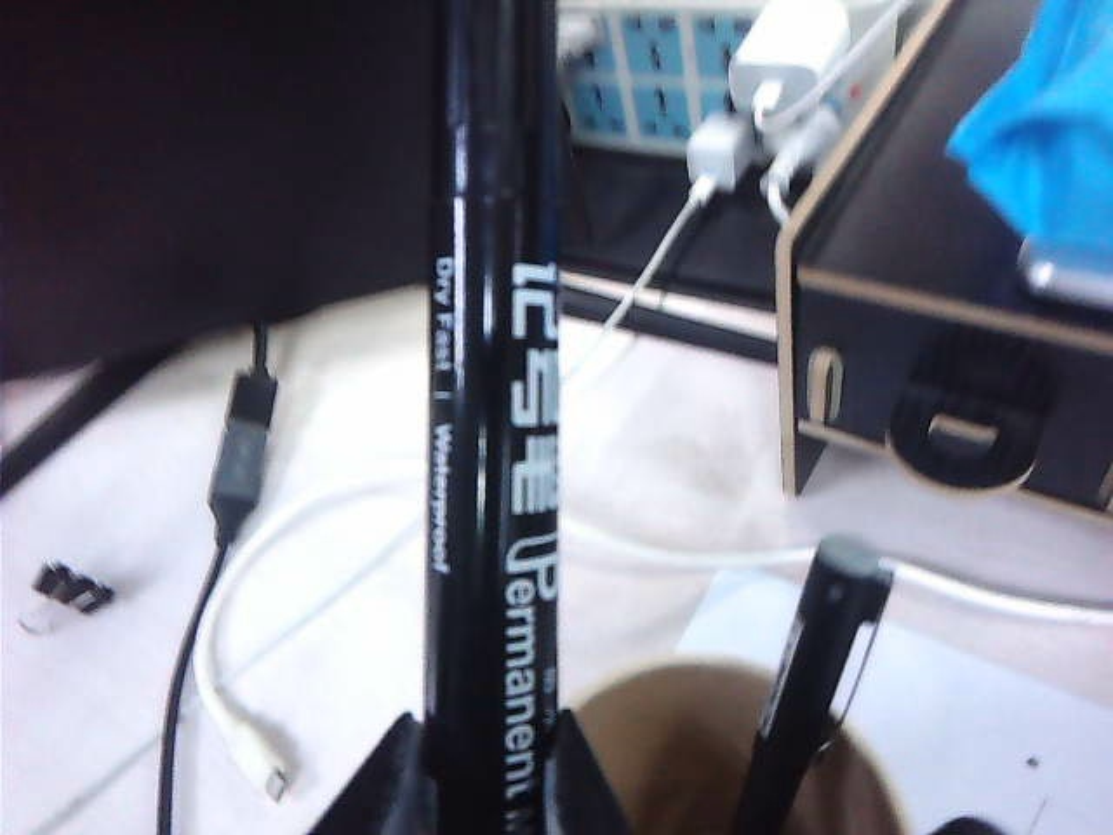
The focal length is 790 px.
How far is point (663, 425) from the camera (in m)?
0.34
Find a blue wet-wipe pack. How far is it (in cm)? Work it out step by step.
Location: (1033, 143)
Edge pixels: (1030, 35), (1030, 237)
Size in the image = 237 − 35 = 202 px
Real size ≈ 4.9 cm
Distance = focal length × real size / size in the image = 790 × 4.9 / 202 = 19.2 cm
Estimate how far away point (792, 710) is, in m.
0.15
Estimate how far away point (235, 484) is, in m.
0.35
